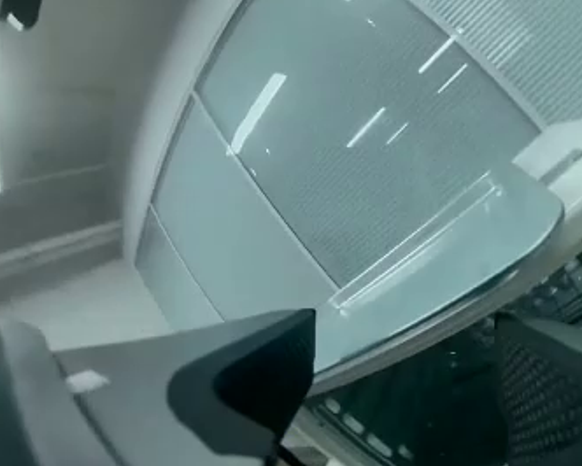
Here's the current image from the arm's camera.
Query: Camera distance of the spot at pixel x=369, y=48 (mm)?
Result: 778 millimetres
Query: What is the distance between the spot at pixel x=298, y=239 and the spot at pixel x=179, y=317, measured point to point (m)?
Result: 1.879 metres
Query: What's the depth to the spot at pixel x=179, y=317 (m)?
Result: 2.607 metres
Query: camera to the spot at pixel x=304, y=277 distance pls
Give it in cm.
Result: 134.7 centimetres
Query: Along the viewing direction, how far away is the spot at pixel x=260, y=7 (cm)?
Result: 102.8 centimetres
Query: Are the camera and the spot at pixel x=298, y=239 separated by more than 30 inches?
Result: yes
